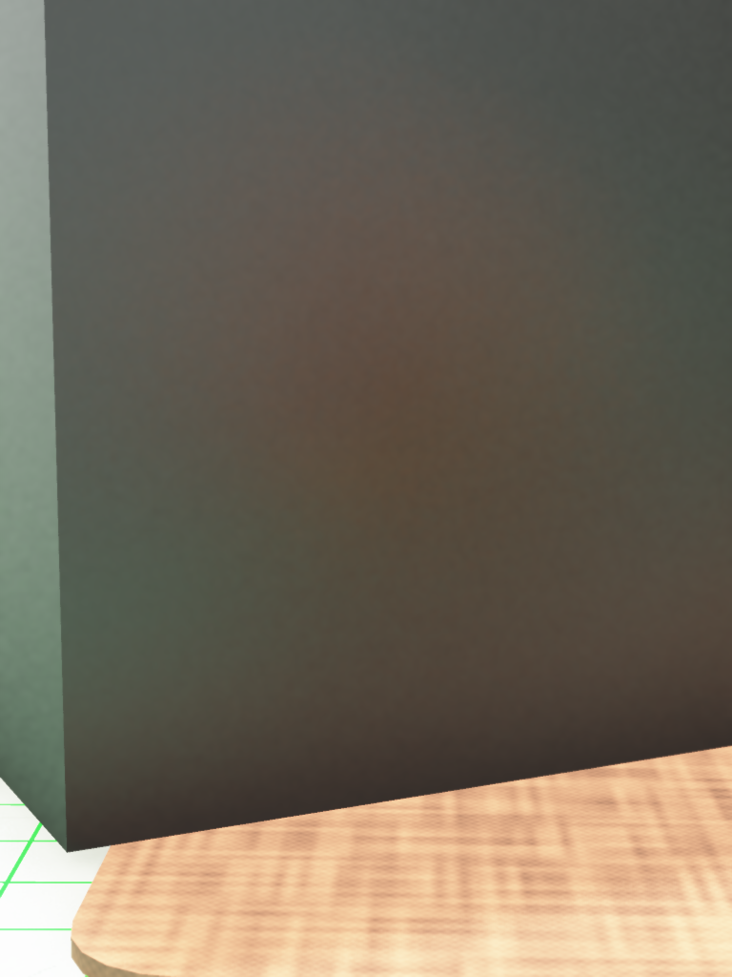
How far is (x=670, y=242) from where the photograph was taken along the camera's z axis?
25.0 centimetres

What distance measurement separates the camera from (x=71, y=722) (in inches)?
8.66

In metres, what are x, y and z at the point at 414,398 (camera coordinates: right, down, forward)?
(0.007, -0.012, 0.235)

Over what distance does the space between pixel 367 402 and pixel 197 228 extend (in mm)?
33

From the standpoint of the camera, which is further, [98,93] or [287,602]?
[287,602]

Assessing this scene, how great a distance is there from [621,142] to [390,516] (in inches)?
2.48

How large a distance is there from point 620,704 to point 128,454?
87mm

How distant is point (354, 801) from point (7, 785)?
5.5cm

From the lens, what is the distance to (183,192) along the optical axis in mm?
217

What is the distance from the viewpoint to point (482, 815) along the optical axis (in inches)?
9.30

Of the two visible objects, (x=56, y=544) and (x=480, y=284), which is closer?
(x=56, y=544)

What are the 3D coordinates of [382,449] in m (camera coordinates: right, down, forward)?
(0.002, -0.005, 0.234)

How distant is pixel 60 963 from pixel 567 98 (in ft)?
0.435

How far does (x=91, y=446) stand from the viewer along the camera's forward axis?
0.216 meters

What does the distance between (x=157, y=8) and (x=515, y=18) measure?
5.1 cm

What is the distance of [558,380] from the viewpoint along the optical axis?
0.804 ft

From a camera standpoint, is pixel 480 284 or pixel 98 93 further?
pixel 480 284

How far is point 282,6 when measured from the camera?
0.721ft

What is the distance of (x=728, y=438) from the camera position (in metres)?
0.260

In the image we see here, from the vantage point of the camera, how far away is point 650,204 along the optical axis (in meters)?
0.248

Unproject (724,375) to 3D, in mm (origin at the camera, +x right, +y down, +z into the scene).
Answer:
(54, -17, 258)
